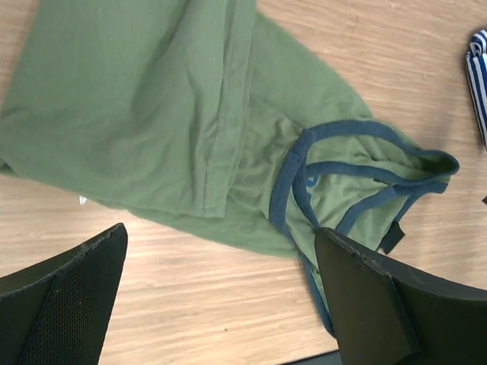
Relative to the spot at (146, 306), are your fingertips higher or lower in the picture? The fingertips are higher in the picture.
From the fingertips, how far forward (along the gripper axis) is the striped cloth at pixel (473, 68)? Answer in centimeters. Roughly 30.0 cm ahead of the tips.
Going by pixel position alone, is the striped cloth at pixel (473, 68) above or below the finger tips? The striped cloth at pixel (473, 68) appears above the finger tips in the shot.
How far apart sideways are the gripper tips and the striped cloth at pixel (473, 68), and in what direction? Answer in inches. For the striped cloth at pixel (473, 68): 12.6 in right.
